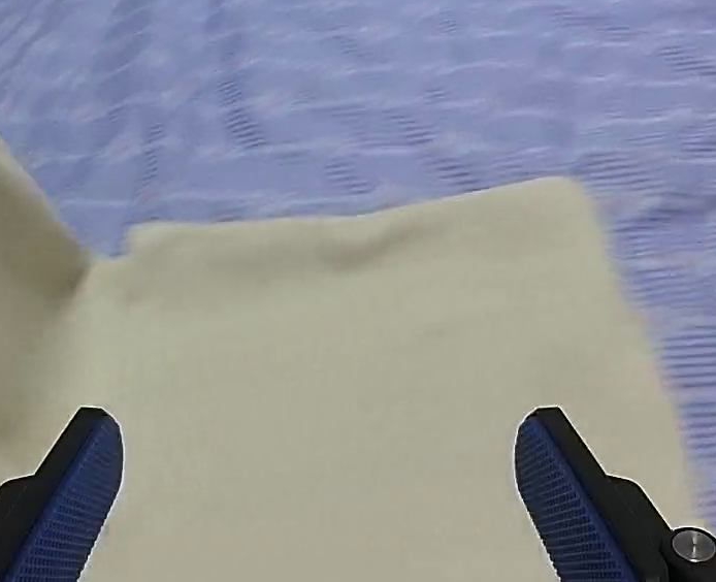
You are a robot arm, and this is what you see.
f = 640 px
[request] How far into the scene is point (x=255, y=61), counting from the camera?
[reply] 52.1 cm
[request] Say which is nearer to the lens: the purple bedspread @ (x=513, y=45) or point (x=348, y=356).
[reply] point (x=348, y=356)
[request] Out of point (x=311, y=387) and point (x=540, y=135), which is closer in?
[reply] point (x=311, y=387)
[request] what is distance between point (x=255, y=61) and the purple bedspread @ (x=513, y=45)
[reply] 23.0 cm
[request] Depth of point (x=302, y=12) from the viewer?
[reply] 56.3 cm
